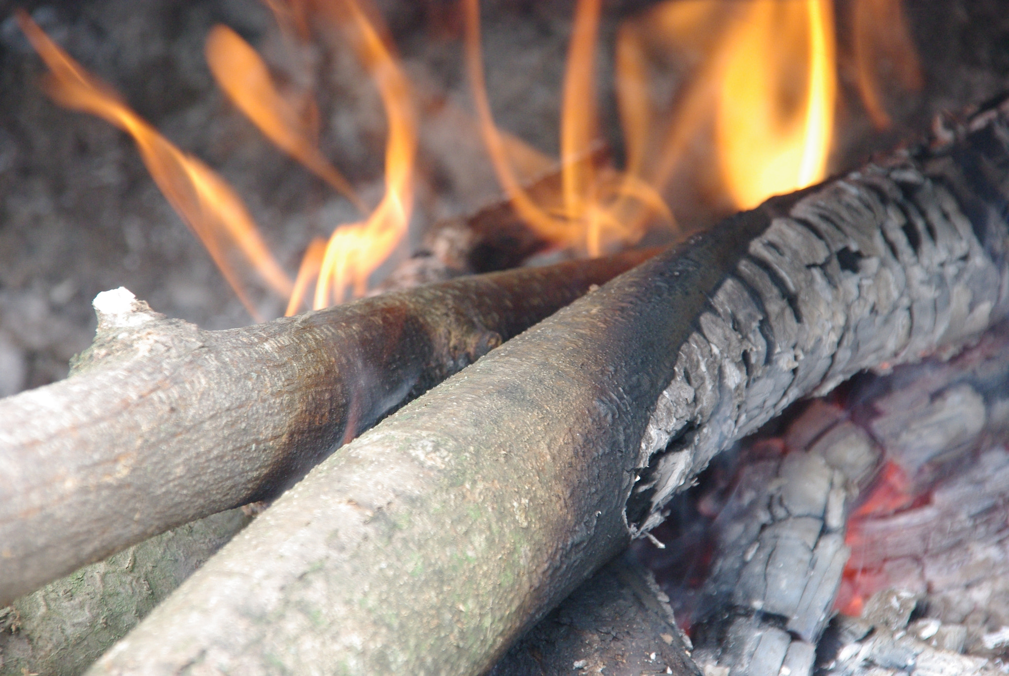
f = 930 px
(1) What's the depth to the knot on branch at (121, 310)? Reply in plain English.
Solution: 25.9 centimetres or so.
